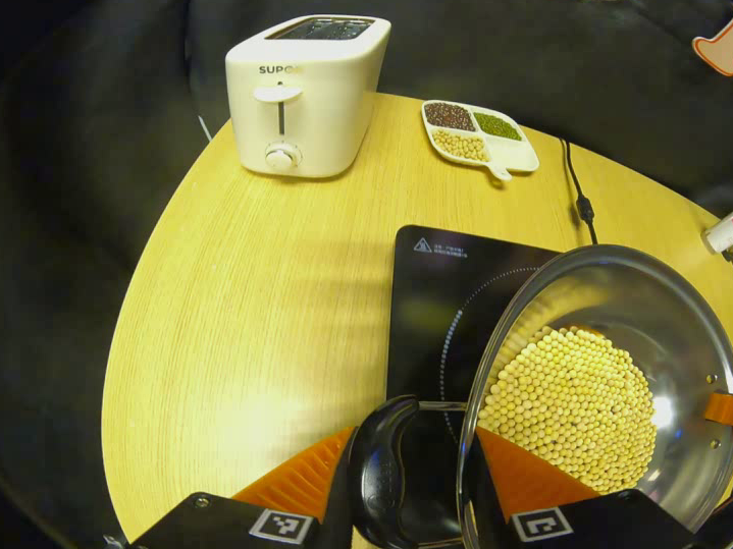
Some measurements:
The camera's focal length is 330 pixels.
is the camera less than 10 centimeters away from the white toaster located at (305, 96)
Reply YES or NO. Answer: NO.
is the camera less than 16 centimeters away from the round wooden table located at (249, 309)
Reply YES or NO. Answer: NO.
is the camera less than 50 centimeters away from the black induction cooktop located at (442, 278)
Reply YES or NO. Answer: YES.
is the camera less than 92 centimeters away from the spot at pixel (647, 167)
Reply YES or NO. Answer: YES.
